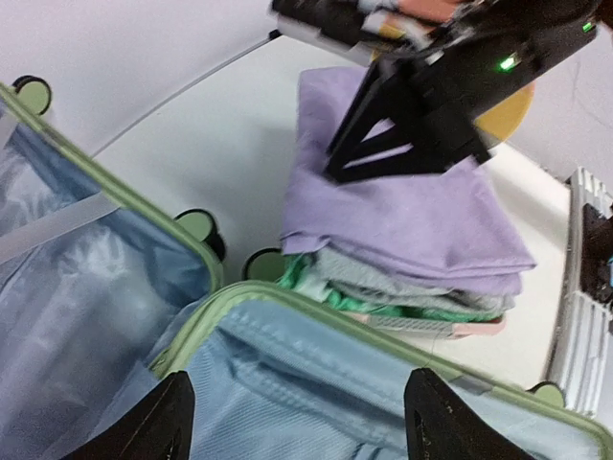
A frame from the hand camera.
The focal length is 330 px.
Q: Please give distance of the spot at pixel x=325, y=192 from the spot at pixel x=558, y=231. Measure in millimeters.
A: 472 mm.
Q: I'm checking: the spot at pixel x=558, y=231 further than 200 mm from the camera?
A: Yep.
Q: Compare the depth of the spot at pixel x=409, y=160 and the spot at pixel x=53, y=388; which is closer to the camera?
A: The spot at pixel x=409, y=160.
Q: Estimate the distance that separates the spot at pixel x=466, y=290 and the spot at pixel x=409, y=160. Measure in millimeters.
A: 119 mm.
Q: Give me the depth of the spot at pixel x=323, y=169. Measure in millimeters.
A: 233 mm.
Q: Is it the spot at pixel x=466, y=290 or the spot at pixel x=102, y=328 that's farther from the camera?
A: The spot at pixel x=102, y=328.
Q: Estimate the real-world distance between the spot at pixel x=323, y=169 and the spot at pixel x=102, y=328. Measure in millimeters.
A: 273 mm.
